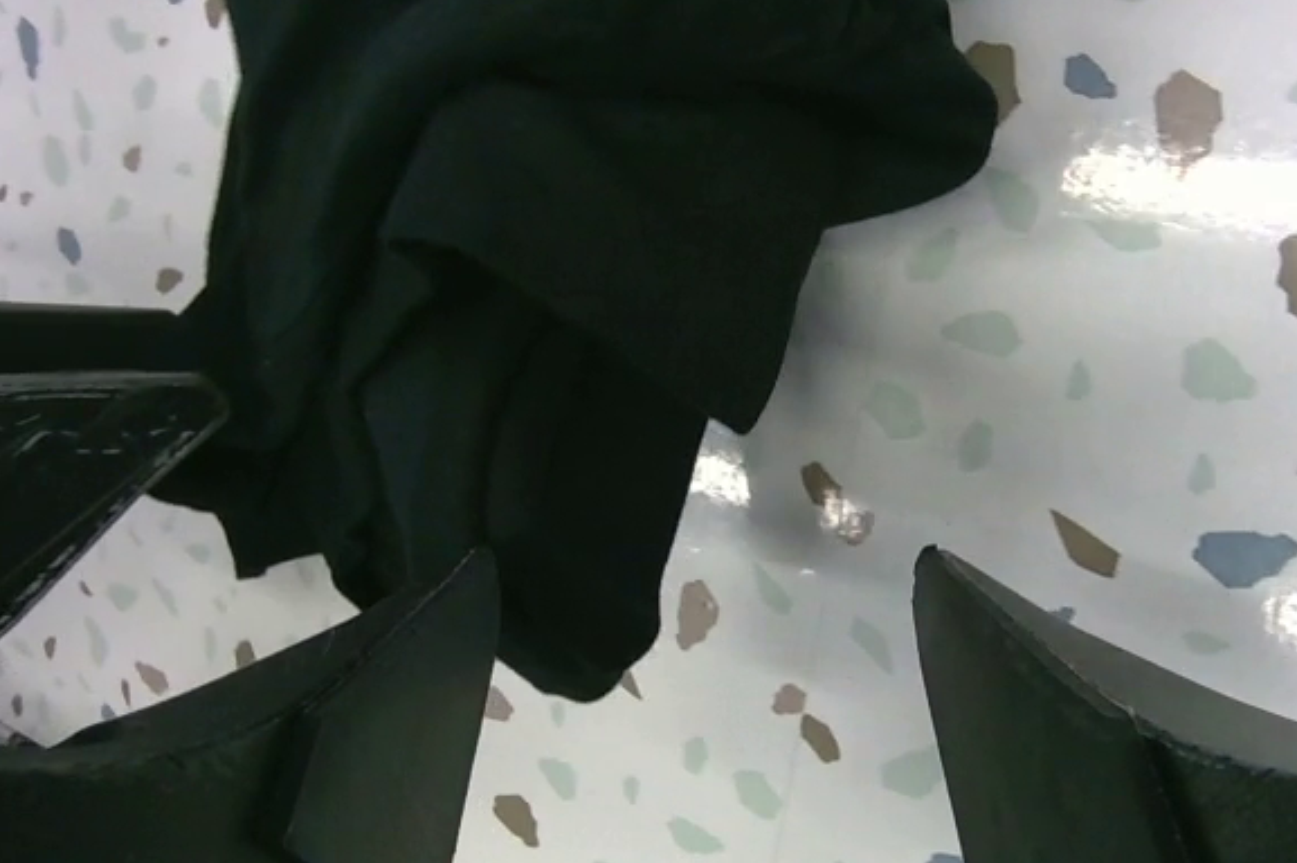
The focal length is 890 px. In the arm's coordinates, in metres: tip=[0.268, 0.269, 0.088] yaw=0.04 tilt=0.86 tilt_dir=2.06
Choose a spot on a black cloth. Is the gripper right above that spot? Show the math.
Black cloth: at (547, 156)
Going straight down, the gripper lands at: (846, 507)
Gap right in the image ≈ -0.029 m
Gap up in the image ≈ 0.070 m
Image right, in the arm's axes = (cos(yaw), sin(yaw)) = (cos(0.04), sin(0.04)) = (0.999, 0.040)
Image up, in the arm's axes = (-sin(yaw), cos(yaw)) = (-0.040, 0.999)
Move = gap right * image right + gap up * image up = -0.029 * (0.999, 0.040) + 0.070 * (-0.040, 0.999) = (-0.032, 0.069) m
Target = tip + move = (0.268, 0.269) + (-0.032, 0.069) = (0.236, 0.338) m
Length of the move = sqrt((-0.032)^2 + 0.069^2) = 0.076 m
Lined up (within 0.02 m)? 0.076 >= 0.02, so no
